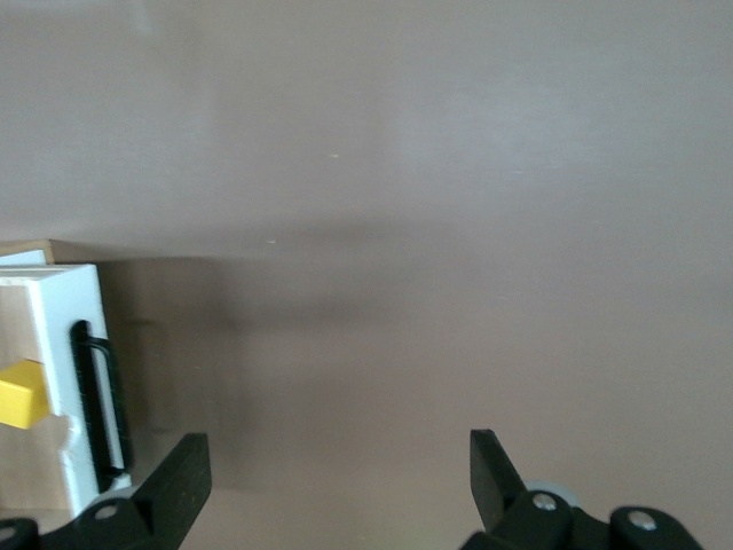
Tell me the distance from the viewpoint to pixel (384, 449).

around 61.4 cm

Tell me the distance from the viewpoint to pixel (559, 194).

around 51.2 cm

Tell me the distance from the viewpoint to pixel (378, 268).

around 55.9 cm

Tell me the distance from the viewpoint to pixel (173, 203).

around 57.5 cm

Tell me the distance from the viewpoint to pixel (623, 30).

around 46.7 cm

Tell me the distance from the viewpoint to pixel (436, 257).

around 54.6 cm

